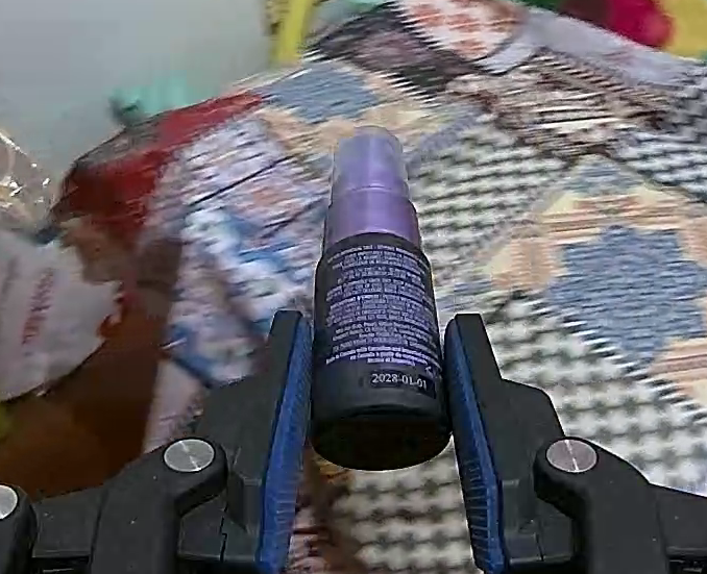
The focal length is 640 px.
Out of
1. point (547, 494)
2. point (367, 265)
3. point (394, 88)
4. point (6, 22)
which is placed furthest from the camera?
point (6, 22)

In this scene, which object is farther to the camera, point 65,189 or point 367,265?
point 65,189

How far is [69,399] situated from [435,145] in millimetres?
822

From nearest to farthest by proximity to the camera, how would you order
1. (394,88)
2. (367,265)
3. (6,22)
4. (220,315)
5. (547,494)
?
(547,494)
(367,265)
(220,315)
(394,88)
(6,22)

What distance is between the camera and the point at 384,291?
0.127 m

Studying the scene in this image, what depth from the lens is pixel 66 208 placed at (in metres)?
0.721

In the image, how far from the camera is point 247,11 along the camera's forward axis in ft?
4.242

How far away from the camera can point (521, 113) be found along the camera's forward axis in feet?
1.958

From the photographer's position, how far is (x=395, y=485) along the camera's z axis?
0.422 metres

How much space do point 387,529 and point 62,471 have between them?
2.473ft

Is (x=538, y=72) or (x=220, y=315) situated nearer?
(x=220, y=315)

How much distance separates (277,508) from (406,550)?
1.217ft

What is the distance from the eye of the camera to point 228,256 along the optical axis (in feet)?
1.635

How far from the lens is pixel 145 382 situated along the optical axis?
3.489 ft

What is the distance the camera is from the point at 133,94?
99.5cm

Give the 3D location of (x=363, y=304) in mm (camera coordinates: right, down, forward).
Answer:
(2, 3, 124)

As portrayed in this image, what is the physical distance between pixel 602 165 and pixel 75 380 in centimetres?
95.1

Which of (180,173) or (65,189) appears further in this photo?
(65,189)

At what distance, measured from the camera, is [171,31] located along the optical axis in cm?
120.4

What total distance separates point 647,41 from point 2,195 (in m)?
0.716

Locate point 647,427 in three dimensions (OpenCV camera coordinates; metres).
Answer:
(0.179, 0.093, 0.364)

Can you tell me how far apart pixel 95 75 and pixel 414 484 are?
3.511 feet

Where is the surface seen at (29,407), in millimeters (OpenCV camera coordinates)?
(-581, 239, 1051)
